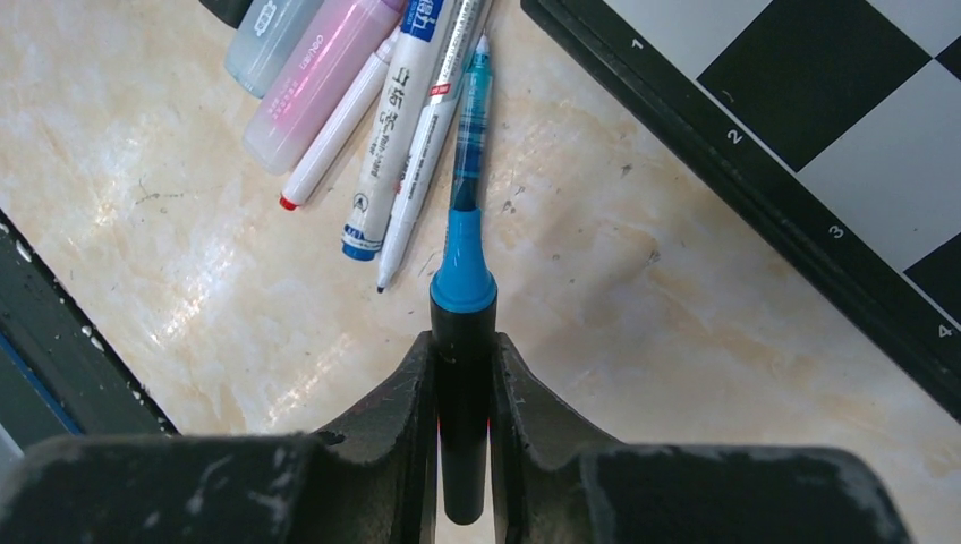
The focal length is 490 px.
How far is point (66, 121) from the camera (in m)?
0.24
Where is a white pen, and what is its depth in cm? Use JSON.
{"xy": [461, 39], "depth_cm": 15.8}
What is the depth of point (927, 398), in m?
0.14
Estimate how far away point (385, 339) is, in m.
0.20
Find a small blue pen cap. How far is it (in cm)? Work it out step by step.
Position in the image: (461, 283)
Edges: (464, 211), (464, 313)
Span in the image = 313 - 211 = 102 px
True span ≈ 2.4 cm
Distance = focal length * true span / span in the image = 490 * 2.4 / 102 = 11.5 cm
